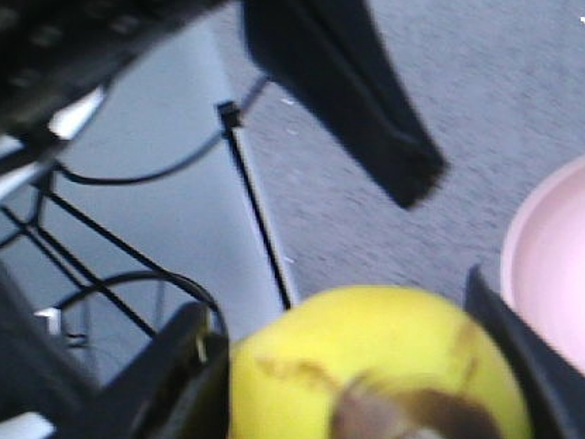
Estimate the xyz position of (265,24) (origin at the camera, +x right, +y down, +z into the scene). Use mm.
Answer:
(-7, -50, 175)

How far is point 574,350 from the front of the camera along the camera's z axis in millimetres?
337

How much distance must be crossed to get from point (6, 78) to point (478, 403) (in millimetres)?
122

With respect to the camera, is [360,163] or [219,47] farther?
[219,47]

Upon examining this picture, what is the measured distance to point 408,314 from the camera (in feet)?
0.298

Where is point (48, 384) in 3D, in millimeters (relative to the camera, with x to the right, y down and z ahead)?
(-55, 37, 166)

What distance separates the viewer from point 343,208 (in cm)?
43.9

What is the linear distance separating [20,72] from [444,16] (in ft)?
1.519

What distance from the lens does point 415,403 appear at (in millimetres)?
80

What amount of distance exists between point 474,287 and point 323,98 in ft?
0.245

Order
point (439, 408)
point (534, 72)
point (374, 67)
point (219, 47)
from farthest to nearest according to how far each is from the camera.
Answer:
point (219, 47) > point (534, 72) > point (374, 67) > point (439, 408)

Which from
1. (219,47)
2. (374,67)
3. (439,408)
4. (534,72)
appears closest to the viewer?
(439,408)

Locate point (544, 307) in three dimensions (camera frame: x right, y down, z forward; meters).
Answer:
(0.129, 0.044, 0.355)

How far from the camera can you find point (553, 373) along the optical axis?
86 mm

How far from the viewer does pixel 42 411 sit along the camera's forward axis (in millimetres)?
170

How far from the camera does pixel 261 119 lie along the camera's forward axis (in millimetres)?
517

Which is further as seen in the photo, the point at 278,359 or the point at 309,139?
the point at 309,139

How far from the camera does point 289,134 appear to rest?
0.498 m

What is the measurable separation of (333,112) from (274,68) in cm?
2.2

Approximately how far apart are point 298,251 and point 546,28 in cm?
26.9

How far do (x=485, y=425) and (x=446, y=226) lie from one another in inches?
13.43

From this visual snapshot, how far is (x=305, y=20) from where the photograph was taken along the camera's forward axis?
0.540ft
